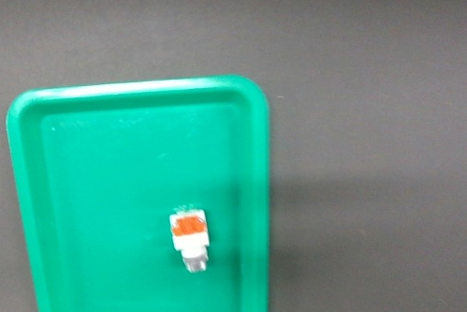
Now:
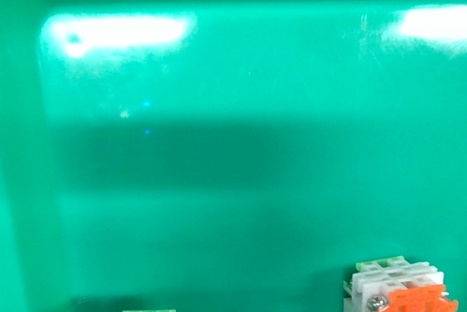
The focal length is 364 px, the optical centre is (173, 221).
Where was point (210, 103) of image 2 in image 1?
[103, 144]
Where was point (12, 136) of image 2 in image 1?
[29, 159]
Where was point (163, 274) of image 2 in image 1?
[92, 216]
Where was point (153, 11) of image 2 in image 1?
[78, 113]
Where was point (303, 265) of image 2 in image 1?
[152, 212]
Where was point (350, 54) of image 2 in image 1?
[154, 124]
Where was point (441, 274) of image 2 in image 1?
[203, 211]
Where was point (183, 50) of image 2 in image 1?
[91, 126]
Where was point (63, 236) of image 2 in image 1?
[50, 199]
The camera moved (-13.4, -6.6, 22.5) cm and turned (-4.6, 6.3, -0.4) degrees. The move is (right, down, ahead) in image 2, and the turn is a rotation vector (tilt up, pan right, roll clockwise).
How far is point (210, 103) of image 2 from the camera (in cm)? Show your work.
Match in image 1: (103, 144)
Lens distortion: small
Corrected for the turn = (103, 144) rotated by (4.6, -6.3, 0.4) degrees = (59, 110)
Parallax in x = 59 - 210 = -151 px
Pixels from centre = 59 - 173 = -114 px
Depth = (focal length * move right - pixels from centre * move ahead) / parallax = (364 * (-13.4) - (-114) * 22.5) / (-151) = (-4877.6 - (-2565)) / (-151) = -2312.6 / (-151) = 15.3 cm
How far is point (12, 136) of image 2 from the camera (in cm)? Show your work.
Match in image 1: (29, 159)
Lens distortion: small
Corrected for the turn = (29, 159) rotated by (4.6, -6.3, 0.4) degrees = (-22, 123)
Parallax in x = -22 - 12 = -34 px
Pixels from centre = -22 - 173 = -195 px
Depth = (focal length * move right - pixels from centre * move ahead) / parallax = (364 * (-13.4) - (-195) * 22.5) / (-34) = (-4877.6 - (-4387.5)) / (-34) = -490.1 / (-34) = 14.4 cm
